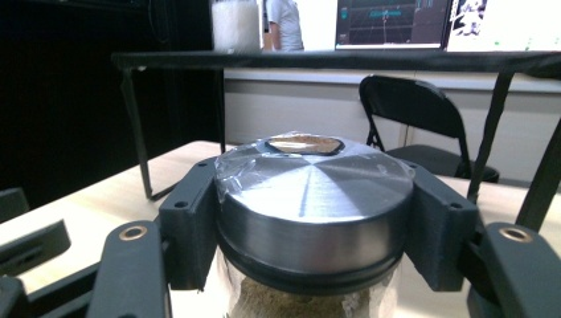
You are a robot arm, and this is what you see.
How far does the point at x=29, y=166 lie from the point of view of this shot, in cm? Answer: Looks like 111.7 cm.
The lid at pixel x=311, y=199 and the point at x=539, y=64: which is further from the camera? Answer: The farther one is the point at x=539, y=64.
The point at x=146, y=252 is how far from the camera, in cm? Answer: 6.1 cm, roughly.
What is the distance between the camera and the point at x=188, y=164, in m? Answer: 0.636 m, roughly.
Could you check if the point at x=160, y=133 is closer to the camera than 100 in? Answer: yes
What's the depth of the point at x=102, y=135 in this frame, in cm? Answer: Approximately 138.2 cm.
